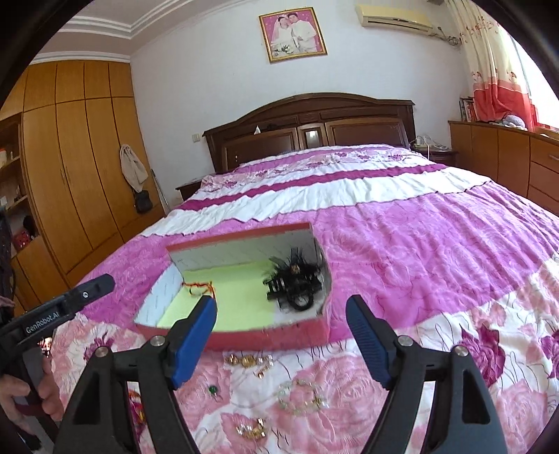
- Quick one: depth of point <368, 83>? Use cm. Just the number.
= 143.3
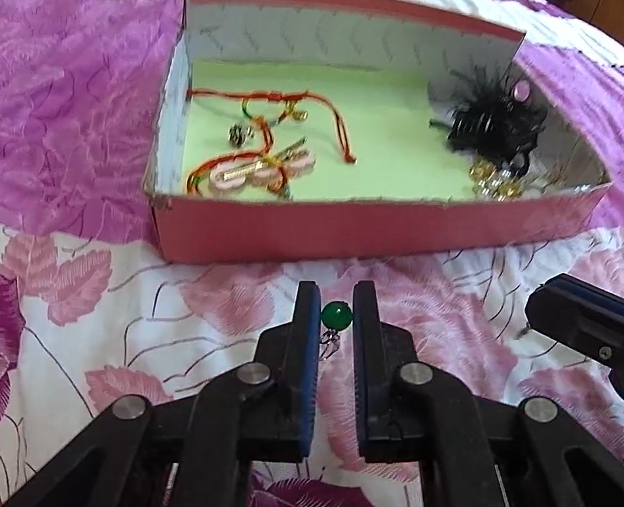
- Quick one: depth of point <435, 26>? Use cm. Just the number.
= 25.6
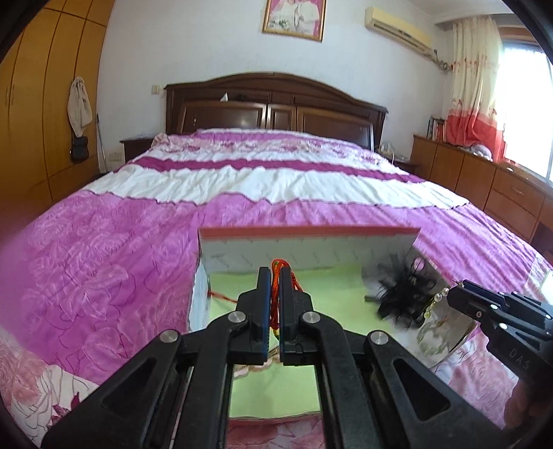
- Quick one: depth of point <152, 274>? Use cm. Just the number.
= 23.0
